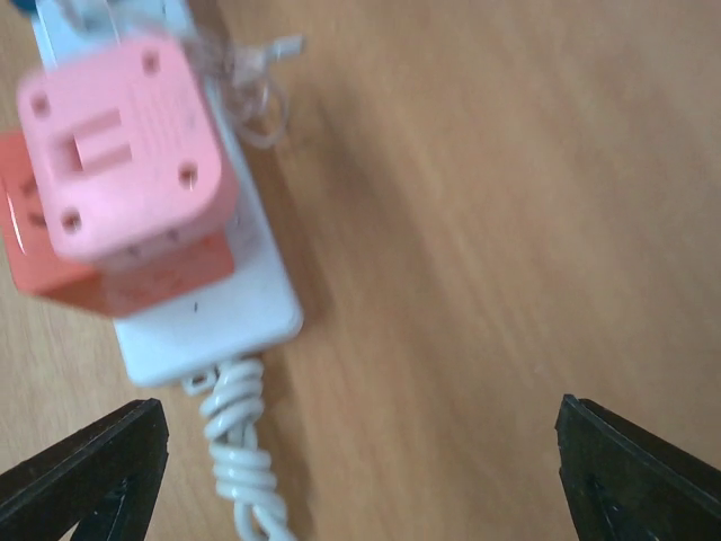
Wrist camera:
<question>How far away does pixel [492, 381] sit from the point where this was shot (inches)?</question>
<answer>roughly 8.8 in</answer>
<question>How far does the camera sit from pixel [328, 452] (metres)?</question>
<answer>roughly 0.213 m</answer>
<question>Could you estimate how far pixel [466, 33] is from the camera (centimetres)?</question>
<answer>roughly 27.2 cm</answer>
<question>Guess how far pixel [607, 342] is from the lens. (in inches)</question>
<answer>roughly 9.1 in</answer>
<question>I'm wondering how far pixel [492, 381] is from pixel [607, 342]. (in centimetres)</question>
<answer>roughly 6.7 cm</answer>
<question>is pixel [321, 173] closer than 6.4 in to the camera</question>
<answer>no</answer>
